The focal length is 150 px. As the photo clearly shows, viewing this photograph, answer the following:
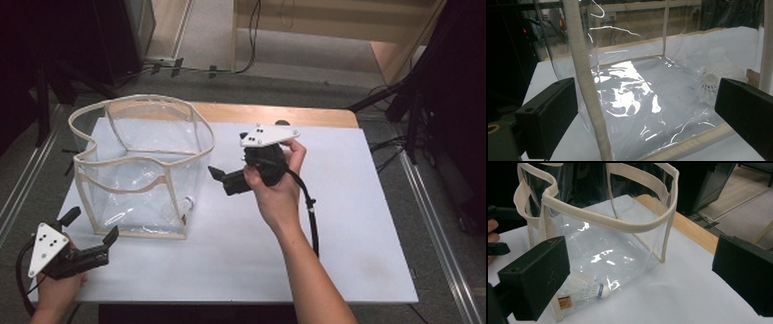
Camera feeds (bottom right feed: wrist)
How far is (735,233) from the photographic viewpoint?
150.9 cm

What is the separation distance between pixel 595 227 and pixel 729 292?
0.362 metres

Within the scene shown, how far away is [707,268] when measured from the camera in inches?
13.38

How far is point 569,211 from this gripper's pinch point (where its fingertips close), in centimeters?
7.1

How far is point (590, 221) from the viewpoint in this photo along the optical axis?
0.401ft

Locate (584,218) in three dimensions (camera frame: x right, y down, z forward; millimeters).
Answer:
(-39, -21, 123)

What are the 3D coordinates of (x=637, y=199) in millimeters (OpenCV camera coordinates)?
(25, -168, 558)

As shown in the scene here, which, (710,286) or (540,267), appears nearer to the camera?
(540,267)

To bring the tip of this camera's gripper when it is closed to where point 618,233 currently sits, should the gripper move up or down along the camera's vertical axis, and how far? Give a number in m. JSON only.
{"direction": "up", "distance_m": 0.033}

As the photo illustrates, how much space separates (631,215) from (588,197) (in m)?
0.154

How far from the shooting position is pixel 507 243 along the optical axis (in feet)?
1.191

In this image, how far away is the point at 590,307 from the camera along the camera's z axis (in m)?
0.269

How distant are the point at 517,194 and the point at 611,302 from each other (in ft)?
0.778

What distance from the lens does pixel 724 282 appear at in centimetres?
31.6

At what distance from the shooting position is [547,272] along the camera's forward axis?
0.221 ft

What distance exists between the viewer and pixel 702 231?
46.4 centimetres

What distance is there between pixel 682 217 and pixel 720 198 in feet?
6.292

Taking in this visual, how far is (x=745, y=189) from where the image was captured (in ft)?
7.425

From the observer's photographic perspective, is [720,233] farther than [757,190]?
No

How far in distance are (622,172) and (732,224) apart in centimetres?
174.7

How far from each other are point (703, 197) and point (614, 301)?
1.648m

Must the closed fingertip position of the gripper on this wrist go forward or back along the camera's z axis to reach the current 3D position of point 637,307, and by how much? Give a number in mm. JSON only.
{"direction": "forward", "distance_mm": 159}

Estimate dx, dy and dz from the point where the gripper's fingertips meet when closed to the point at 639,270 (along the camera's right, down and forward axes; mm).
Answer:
(12, 55, 215)

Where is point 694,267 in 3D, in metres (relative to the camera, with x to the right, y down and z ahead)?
(0.149, 0.056, 0.340)

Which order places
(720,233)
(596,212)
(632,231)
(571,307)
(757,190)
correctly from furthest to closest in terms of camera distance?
(757,190), (720,233), (596,212), (571,307), (632,231)

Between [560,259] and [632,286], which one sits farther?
[632,286]

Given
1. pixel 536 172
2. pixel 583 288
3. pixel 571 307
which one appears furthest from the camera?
pixel 583 288
